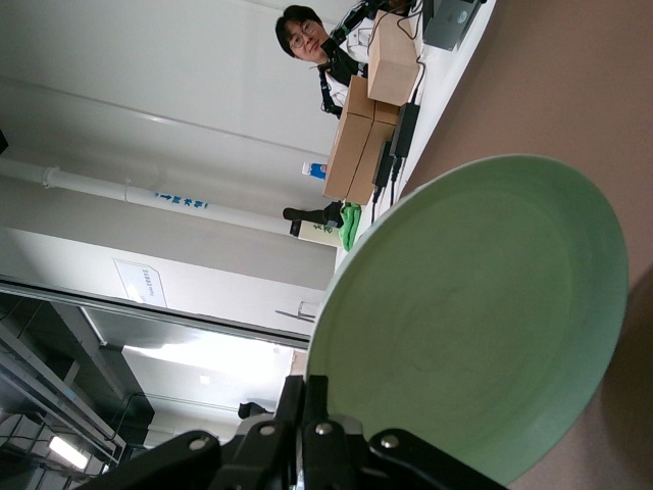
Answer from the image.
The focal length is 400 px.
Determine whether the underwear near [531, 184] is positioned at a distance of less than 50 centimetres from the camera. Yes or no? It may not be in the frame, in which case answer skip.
skip

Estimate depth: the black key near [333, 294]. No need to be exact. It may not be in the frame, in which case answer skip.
skip

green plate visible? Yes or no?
Yes

